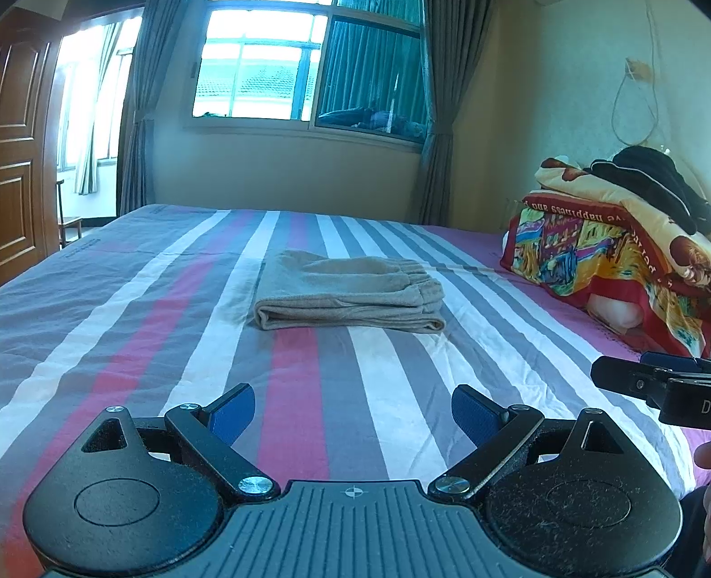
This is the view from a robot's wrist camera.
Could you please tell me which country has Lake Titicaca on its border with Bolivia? Peru
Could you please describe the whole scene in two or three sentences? A bedroom is seen from just above a bed with a striped cover, with a grey folded cloth lying in the middle. Colourful bedding is piled on the right, and a window with long curtains is at the back. Black gripper parts are visible in the foreground.
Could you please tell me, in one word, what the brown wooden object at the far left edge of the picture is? Door
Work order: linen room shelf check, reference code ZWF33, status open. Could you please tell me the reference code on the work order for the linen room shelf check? ZWF33
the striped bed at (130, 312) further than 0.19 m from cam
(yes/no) yes
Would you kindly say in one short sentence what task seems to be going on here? A grey piece of fabric seems to be getting folded.
